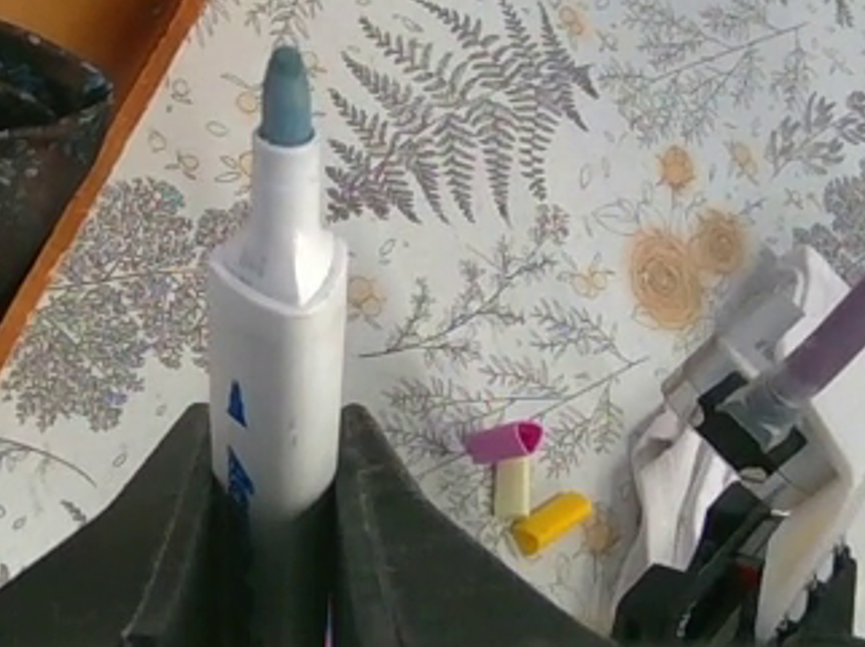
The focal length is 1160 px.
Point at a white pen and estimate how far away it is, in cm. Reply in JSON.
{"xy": [275, 323], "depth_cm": 9.8}
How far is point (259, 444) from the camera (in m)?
0.106
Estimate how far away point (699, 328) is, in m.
0.498
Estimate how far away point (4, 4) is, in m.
0.387
